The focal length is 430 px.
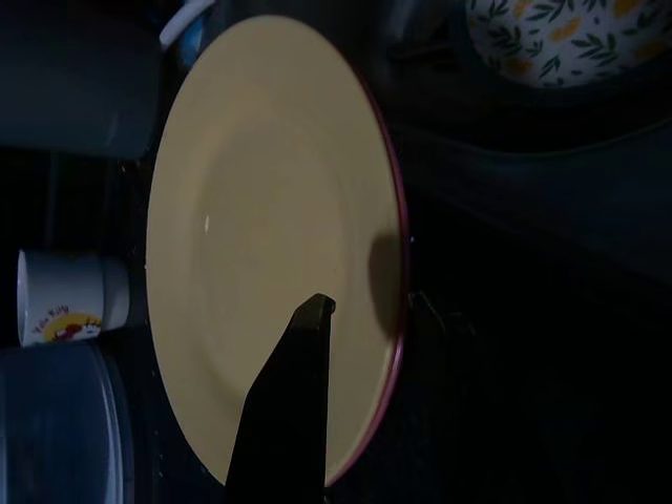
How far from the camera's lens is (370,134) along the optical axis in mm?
125

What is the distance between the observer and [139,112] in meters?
0.355

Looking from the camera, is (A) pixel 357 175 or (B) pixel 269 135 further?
(B) pixel 269 135

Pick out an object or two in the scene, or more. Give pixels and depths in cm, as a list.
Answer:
- yellow plate (268, 210): 19.0 cm

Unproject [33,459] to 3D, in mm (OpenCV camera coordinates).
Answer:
(-267, 181, 375)

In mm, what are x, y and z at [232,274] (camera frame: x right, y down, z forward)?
(-52, 11, 211)

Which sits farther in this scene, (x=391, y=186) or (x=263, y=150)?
(x=263, y=150)

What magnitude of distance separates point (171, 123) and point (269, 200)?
0.299 ft

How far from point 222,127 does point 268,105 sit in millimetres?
41

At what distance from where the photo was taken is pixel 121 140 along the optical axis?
36.1cm

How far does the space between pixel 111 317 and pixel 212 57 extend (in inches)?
12.08

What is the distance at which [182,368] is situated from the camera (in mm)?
243

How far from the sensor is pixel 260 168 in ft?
0.633

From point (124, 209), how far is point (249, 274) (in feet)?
0.958

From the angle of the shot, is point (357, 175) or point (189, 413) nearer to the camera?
point (357, 175)

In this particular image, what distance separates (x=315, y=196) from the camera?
0.165 m

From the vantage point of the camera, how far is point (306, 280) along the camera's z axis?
169 millimetres

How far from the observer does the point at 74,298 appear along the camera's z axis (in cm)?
38.3
